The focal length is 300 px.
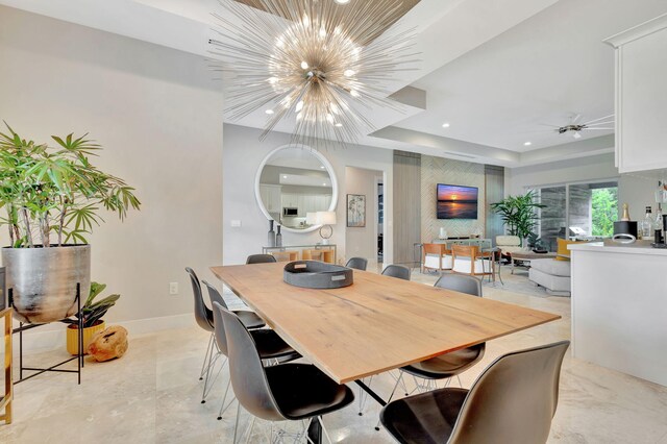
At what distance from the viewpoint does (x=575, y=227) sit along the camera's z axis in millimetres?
7566

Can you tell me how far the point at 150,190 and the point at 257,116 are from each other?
2062 millimetres

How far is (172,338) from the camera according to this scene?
9.03 feet

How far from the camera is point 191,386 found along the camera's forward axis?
76.7 inches

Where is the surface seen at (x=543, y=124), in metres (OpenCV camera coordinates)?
(3.94, -1.83, 5.61)

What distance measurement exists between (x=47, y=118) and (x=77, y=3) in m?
0.95

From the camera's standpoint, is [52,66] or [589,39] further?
[589,39]

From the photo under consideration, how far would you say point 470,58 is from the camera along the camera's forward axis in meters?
3.39

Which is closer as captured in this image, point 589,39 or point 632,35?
point 632,35

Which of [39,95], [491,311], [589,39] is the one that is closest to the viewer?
[491,311]

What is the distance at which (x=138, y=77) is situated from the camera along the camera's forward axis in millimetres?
2863

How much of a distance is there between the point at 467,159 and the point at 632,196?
3375 millimetres

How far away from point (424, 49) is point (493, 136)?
4477 millimetres

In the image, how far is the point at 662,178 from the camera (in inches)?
96.5

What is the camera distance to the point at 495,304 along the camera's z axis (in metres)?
1.33

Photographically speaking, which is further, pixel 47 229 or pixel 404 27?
pixel 404 27

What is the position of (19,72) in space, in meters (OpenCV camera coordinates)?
(-2.56, -1.22, 2.44)

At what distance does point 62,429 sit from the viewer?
152 centimetres

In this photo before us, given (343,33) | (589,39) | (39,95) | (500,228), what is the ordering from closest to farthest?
(343,33), (39,95), (589,39), (500,228)

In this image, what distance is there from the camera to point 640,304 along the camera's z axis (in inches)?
80.8

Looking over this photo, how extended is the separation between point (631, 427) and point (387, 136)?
503 cm

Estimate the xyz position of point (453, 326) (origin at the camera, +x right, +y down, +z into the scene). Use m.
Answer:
(0.42, 0.36, 1.04)

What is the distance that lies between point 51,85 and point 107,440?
9.16ft
